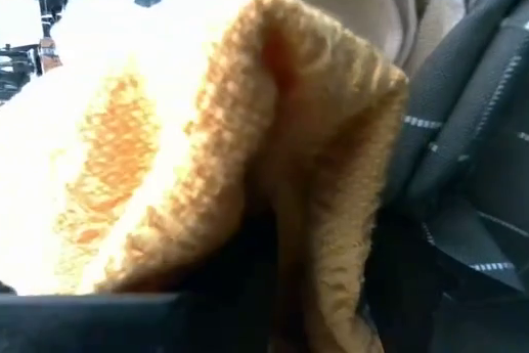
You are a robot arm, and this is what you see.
Horizontal alignment with the orange cloth at [196, 138] requires moving which way, left or right?
left
In the image from the wrist camera, what shift lines the gripper up on the orange towel at [313, 221]? Answer in inches.
left 0.1 inches and up 0.5 inches
What's the distance from my viewpoint to the orange cloth at [196, 138]? Answer in inches.
2.5 inches
